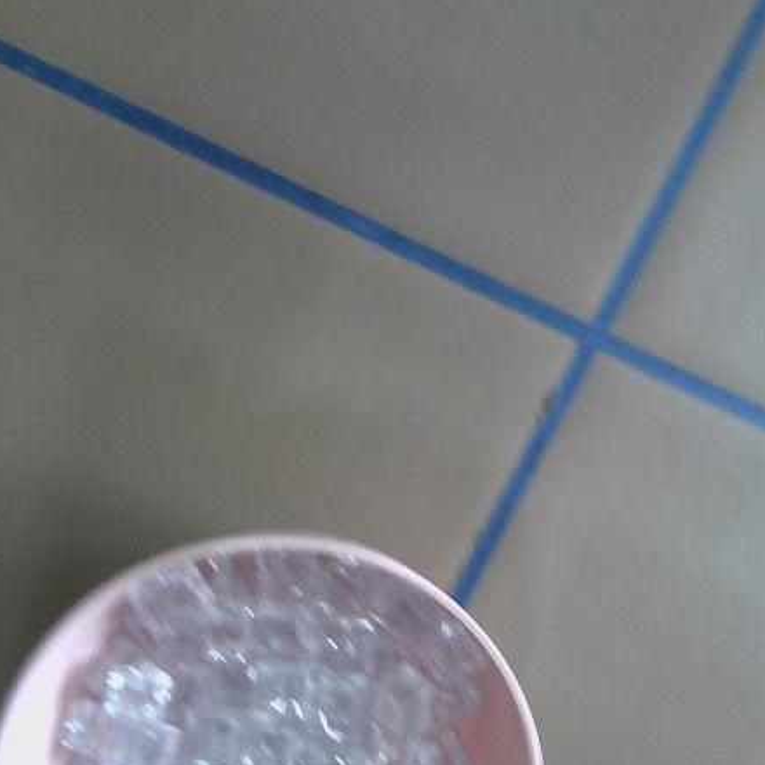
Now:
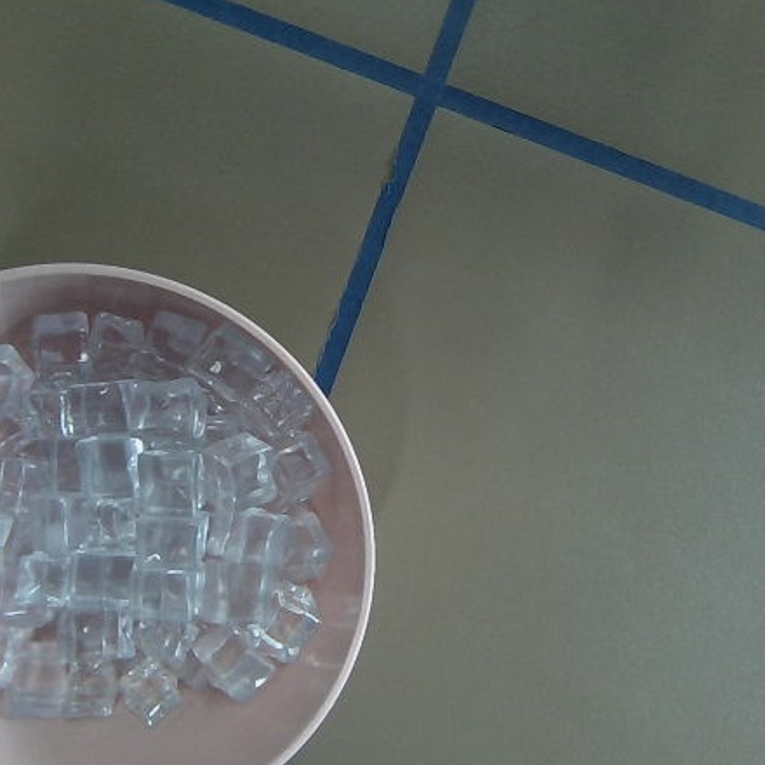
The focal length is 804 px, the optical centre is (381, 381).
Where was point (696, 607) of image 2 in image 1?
out of view
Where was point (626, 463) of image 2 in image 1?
[741, 697]
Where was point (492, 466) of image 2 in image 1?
[616, 691]
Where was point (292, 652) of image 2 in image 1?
out of view
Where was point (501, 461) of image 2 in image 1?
[625, 687]
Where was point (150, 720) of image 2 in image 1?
out of view
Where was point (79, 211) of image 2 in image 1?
[254, 421]
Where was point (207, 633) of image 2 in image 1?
out of view
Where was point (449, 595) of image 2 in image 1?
out of view
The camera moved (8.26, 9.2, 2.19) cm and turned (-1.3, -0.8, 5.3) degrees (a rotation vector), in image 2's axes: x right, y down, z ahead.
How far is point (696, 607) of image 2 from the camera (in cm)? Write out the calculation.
Match in image 1: out of view, so can't triangulate
Depth by eye ≈ 38.3 cm
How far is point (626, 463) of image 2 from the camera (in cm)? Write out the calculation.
Match in image 1: (741, 697)
Lens distortion: small
With the camera's turn undone = (741, 697) rotated by (1.3, 0.8, -5.3) degrees = (778, 643)
Disparity in y = 643 - 463 = 180 px
Pixels from centre = 643 - 381 = 262 px
Depth = (focal length × move down - pixels from centre × move ahead) / disparity = (804 × 9.2 - 262 × 2.19) / 180 = (7396.8 - 573.78) / 180 = 6823.02 / 180 = 37.9 cm
